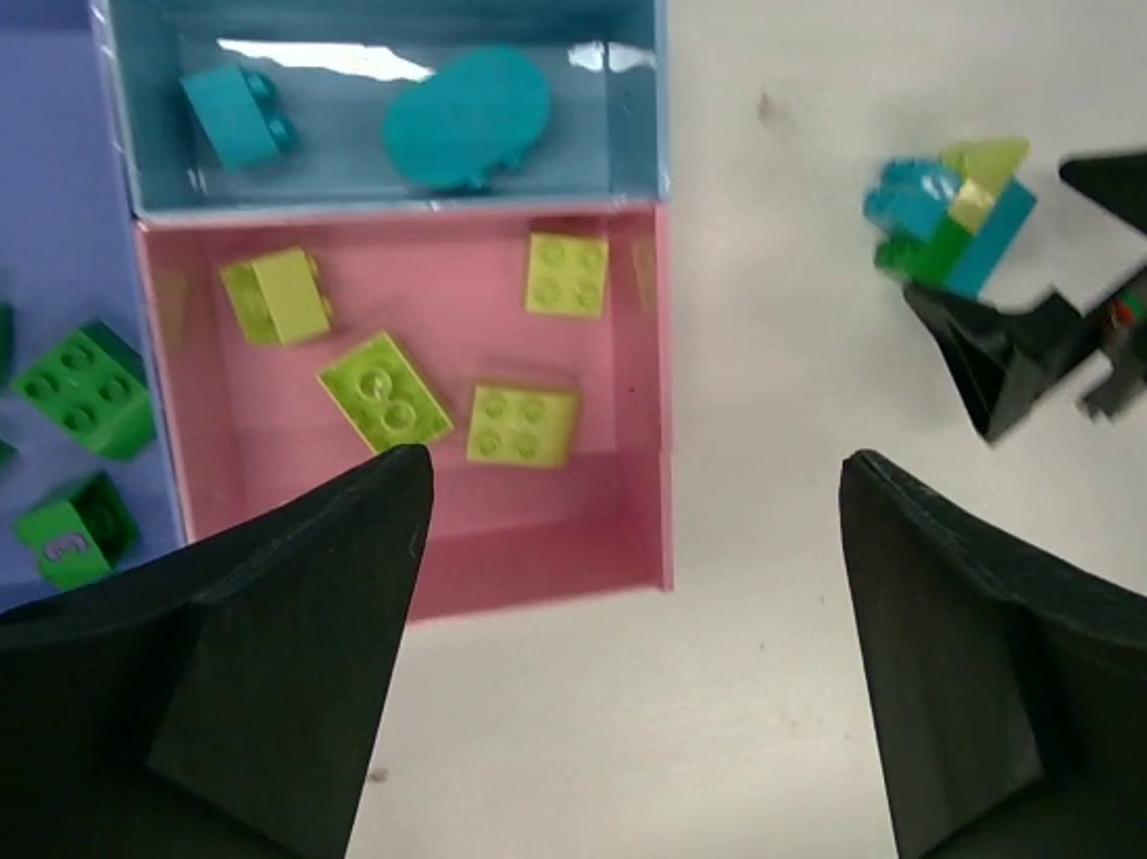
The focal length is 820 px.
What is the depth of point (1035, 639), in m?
0.07
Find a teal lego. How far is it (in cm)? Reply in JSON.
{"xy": [234, 99], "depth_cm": 27.3}
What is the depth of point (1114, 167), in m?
0.34
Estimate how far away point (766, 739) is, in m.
0.44
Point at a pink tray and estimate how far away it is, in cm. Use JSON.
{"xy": [261, 436], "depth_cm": 32.8}
